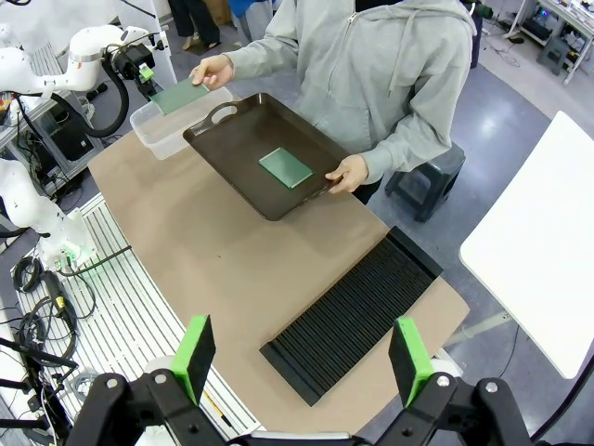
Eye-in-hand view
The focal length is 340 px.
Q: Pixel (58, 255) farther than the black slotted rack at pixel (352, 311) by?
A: about 14.4 cm
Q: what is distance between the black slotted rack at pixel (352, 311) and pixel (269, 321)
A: about 20.5 cm
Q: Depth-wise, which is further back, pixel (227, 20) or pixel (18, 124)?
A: pixel (227, 20)
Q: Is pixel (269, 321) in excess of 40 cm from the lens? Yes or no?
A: yes
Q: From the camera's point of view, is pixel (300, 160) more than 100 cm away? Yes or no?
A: no
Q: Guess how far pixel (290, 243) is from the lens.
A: about 89.4 cm
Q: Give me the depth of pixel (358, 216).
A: about 93.3 cm
